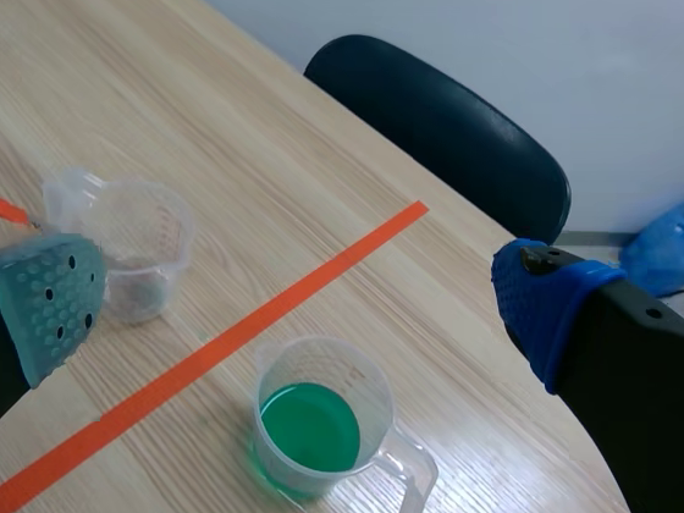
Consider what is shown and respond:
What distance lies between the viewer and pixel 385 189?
1.918ft

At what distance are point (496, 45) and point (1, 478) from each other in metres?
1.118

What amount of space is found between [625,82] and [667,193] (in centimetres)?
60.8

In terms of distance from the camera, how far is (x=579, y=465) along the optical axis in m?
0.419

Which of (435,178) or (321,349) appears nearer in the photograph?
(321,349)

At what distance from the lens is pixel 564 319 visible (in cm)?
9.0

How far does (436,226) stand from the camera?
0.569 m

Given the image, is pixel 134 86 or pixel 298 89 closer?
pixel 134 86

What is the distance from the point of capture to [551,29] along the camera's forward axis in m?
1.044

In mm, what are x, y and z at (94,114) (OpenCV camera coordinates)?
(-279, -161, 530)

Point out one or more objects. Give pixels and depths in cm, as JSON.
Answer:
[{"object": "spoon cup", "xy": [128, 240], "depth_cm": 42.6}, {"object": "green cup", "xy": [312, 422], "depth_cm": 35.7}]

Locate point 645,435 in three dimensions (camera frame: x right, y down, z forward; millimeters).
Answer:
(47, 28, 74)

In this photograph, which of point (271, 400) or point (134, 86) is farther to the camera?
point (134, 86)

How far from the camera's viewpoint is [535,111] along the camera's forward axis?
1.219 m

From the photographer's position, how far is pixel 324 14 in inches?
36.29

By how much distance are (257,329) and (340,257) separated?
124 mm

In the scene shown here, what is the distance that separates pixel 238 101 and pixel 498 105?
2.592 feet

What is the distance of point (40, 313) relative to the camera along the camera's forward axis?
0.301 ft
